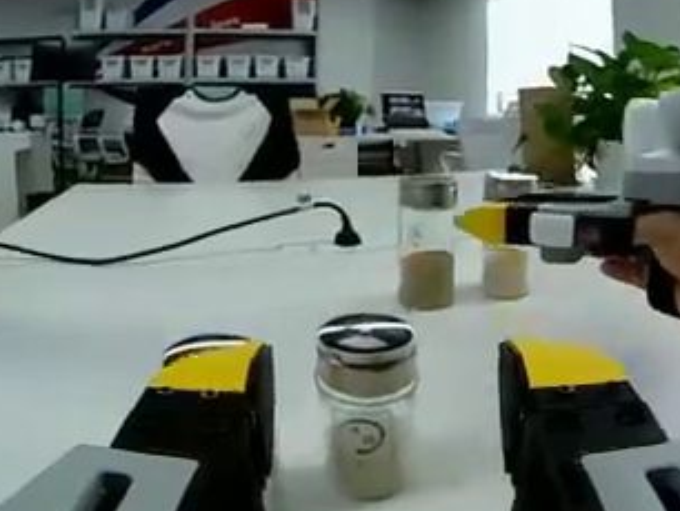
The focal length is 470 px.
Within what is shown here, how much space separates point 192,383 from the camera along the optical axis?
9.7 cm

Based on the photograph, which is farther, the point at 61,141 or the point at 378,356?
the point at 61,141

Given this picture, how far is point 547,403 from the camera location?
8.0 cm

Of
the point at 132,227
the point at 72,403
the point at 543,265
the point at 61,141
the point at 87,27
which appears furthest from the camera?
the point at 87,27

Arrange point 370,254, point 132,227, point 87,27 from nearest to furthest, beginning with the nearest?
point 370,254 → point 132,227 → point 87,27

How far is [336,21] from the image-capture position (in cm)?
495.2

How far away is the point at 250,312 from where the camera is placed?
1.468ft

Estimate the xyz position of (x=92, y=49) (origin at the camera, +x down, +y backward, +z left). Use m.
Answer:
(-1.544, -3.213, 2.109)

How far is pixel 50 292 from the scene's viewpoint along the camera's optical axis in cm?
44.4

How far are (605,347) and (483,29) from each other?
4.532 metres

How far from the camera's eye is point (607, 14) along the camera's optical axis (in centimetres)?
252.1

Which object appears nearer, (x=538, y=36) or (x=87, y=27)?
(x=538, y=36)

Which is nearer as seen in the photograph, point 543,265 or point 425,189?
point 425,189

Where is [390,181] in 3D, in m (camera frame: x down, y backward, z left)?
(-0.196, -1.220, -0.132)

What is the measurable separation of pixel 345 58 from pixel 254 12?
1.216 m

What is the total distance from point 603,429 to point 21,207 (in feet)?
13.195

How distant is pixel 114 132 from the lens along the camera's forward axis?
4618 mm

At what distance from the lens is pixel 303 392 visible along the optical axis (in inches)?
12.51

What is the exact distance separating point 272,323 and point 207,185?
2.694ft

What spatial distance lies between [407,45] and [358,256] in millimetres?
5304

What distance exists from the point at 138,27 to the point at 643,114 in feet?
17.795

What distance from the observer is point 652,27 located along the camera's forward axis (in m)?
2.148

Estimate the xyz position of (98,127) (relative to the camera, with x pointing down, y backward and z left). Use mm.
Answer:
(-1263, -4618, 2737)
